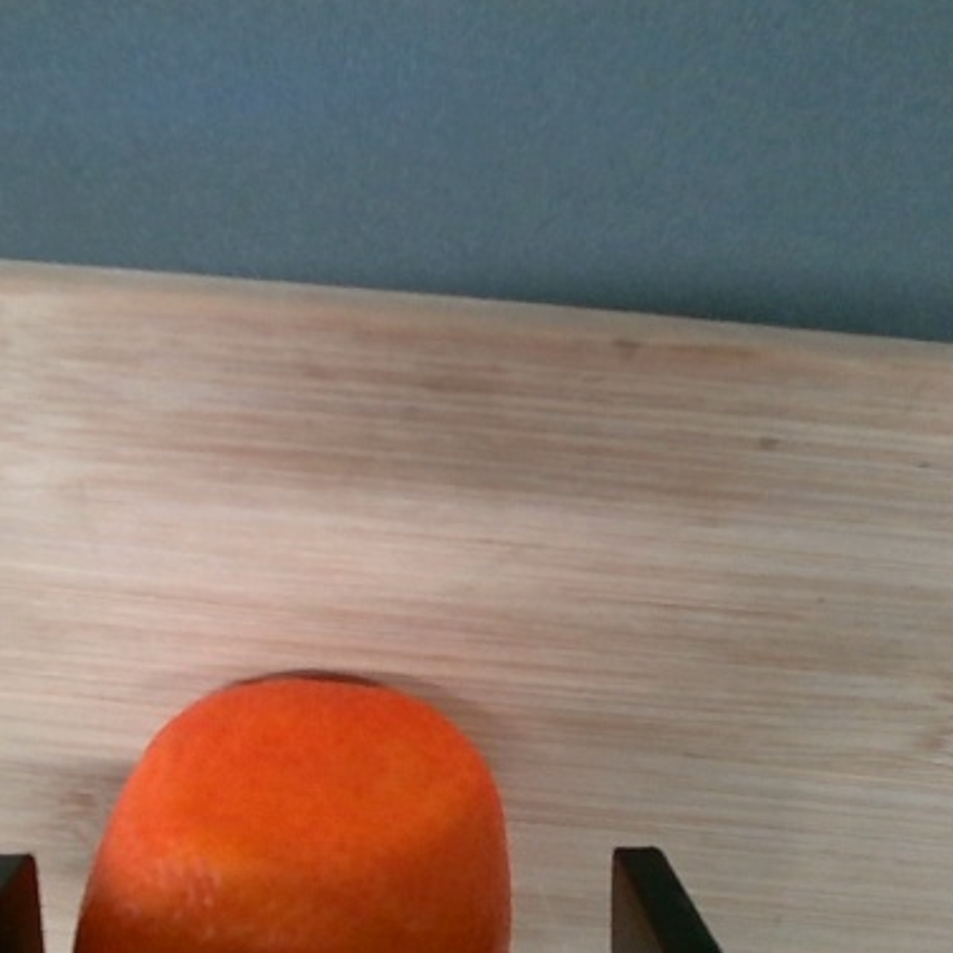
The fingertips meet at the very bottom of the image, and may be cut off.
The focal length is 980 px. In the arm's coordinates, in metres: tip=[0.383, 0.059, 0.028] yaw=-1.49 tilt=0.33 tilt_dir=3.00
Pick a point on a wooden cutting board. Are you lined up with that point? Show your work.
Wooden cutting board: at (820, 615)
Where the gripper would land: (330, 914)
Error right in the image ≈ 0.080 m
Error up in the image ≈ 0.046 m
Image right, in the arm's axes = (cos(yaw), sin(yaw)) = (cos(-1.49), sin(-1.49)) = (0.081, -0.997)
Image up, in the arm's axes = (-sin(yaw), cos(yaw)) = (0.997, 0.081)
Move = error right × image right + error up × image up = 0.080 × (0.081, -0.997) + 0.046 × (0.997, 0.081) = (0.052, -0.076) m
Target = tip + move = (0.383, 0.059) + (0.052, -0.076) = (0.435, -0.017) m
Length of the move = √(0.052² + (-0.076)²) = 0.092 m
Lined up (within 0.02 m)? 0.092 ≥ 0.02, so no
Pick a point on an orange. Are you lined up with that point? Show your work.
Orange: at (291, 936)
Where the gripper would land: (330, 914)
Error right in the image ≈ -0.001 m
Error up in the image ≈ 0.023 m (measured parallel to the ground, though from here the point appears below the landing spot)
Image right, in the arm's axes = (cos(yaw), sin(yaw)) = (cos(-1.49), sin(-1.49)) = (0.081, -0.997)
Image up, in the arm's axes = (-sin(yaw), cos(yaw)) = (0.997, 0.081)
Move = error right × image right + error up × image up = -0.001 × (0.081, -0.997) + 0.023 × (0.997, 0.081) = (0.023, 0.003) m
Target = tip + move = (0.383, 0.059) + (0.023, 0.003) = (0.406, 0.062) m
Length of the move = √(0.023² + 0.003²) = 0.023 m
Lined up (within 0.02 m)? 0.023 ≥ 0.02, so no
